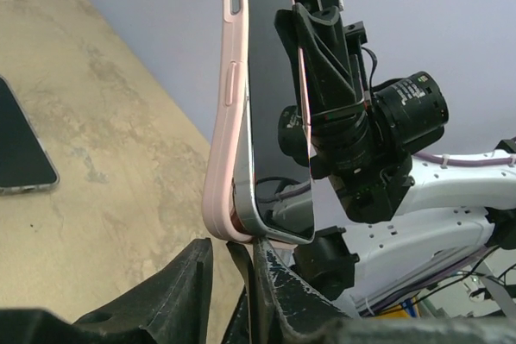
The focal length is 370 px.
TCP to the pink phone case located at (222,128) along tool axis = 0.023 metres
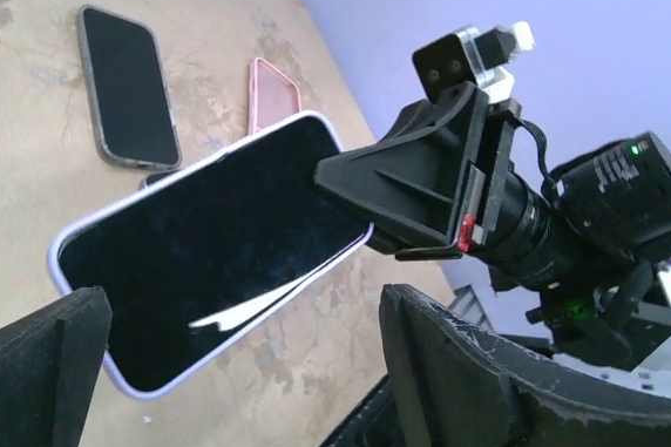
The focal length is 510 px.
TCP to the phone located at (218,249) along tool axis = 0.052 metres
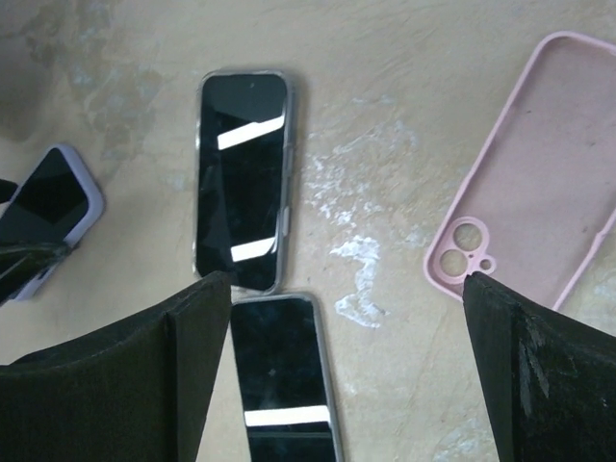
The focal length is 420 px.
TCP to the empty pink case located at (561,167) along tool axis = 0.088 metres
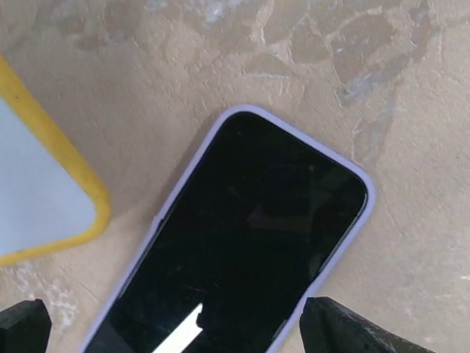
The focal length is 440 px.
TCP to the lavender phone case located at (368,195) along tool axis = 0.052 metres
